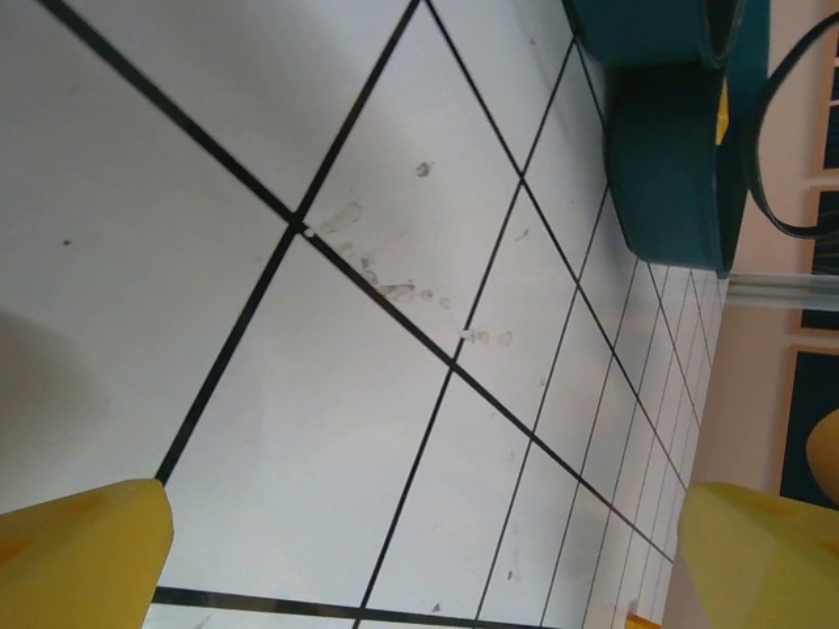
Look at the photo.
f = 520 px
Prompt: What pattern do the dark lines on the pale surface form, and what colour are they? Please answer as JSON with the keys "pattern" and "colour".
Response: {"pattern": "grid", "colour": "black"}

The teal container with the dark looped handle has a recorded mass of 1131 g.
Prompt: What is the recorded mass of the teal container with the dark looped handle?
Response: The recorded mass of that container is 1131 g.

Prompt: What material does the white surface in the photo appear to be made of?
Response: The white surface appears to be made of ceramic tile.

Prompt: Find the gripper displacement, left-right and up-down in the camera view, that aligns it with the containers at 669,172.
Response: 14.9 cm to the right; 1.3 cm up

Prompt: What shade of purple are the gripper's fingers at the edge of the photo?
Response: They are yellow, not purple.

